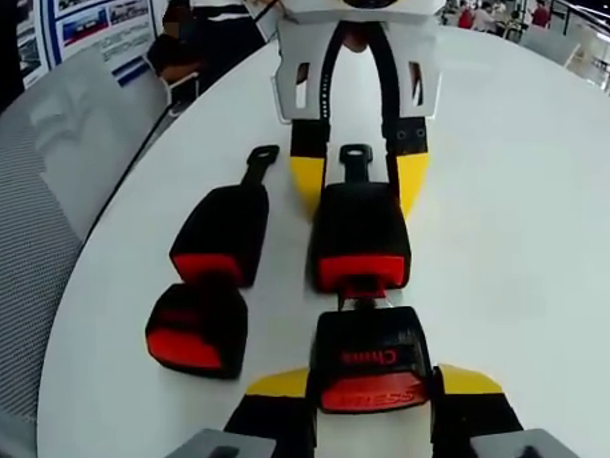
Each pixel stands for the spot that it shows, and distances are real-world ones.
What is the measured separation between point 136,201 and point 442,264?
0.949 feet

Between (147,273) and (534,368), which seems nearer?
(534,368)

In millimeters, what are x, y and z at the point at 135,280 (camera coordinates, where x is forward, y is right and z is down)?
(188, -134, 36)

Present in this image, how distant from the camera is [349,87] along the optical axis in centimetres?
38.9

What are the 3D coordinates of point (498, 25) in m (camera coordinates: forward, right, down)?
(2.281, 2.283, -2.760)

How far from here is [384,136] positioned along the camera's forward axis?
165 millimetres

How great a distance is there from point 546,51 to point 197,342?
1.434 m

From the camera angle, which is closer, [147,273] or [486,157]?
[147,273]

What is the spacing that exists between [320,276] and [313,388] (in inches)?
2.47

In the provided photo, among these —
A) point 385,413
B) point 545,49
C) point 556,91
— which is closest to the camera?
point 385,413

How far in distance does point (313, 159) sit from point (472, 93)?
343 mm

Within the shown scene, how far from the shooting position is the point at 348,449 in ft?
0.322

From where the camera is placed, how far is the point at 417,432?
97 mm

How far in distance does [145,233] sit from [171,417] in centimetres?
15.6

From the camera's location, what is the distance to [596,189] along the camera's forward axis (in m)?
0.183

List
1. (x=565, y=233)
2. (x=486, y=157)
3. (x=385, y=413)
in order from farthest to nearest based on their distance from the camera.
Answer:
(x=486, y=157) > (x=565, y=233) > (x=385, y=413)

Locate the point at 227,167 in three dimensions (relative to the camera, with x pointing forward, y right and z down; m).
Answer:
(0.270, -0.079, -0.061)

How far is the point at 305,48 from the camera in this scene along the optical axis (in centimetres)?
13.7

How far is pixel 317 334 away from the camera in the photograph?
12.4 cm

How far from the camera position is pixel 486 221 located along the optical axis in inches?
6.95

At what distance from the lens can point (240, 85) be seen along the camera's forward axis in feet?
1.539

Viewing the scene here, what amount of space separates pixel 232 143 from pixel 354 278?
9.11 inches

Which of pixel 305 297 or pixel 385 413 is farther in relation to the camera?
pixel 305 297
